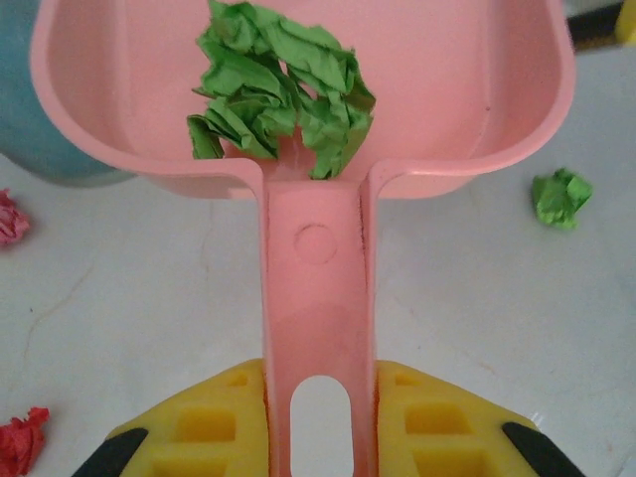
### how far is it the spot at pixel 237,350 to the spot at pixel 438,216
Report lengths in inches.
Around 8.9 inches

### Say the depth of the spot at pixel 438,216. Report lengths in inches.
Around 15.0 inches

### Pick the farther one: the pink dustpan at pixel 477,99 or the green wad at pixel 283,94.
The pink dustpan

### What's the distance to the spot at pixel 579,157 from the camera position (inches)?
Around 16.0 inches

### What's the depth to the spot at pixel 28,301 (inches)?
Around 13.7 inches

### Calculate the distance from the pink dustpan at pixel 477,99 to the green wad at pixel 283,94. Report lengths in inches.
Around 2.6 inches

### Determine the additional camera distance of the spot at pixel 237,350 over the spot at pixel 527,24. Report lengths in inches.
Around 8.7 inches

